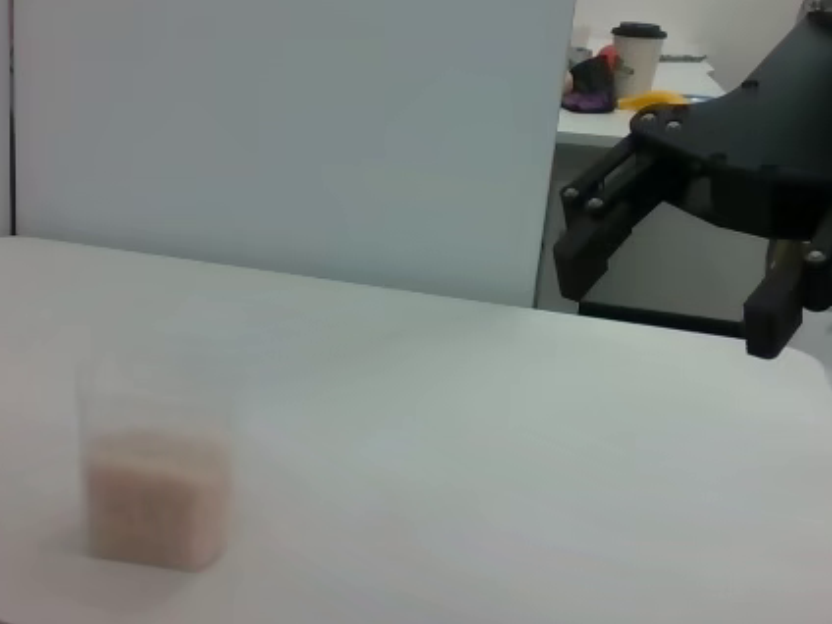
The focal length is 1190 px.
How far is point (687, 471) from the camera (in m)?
0.618
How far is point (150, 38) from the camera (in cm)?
83.9
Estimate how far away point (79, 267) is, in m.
0.839
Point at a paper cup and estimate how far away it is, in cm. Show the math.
Position in the image: (638, 55)
Edges: (639, 22), (639, 93)
Apparent size = 93 - 22 = 71 px
True size ≈ 11.5 cm
Distance from the camera = focal length * true size / apparent size = 1190 * 11.5 / 71 = 192.7 cm
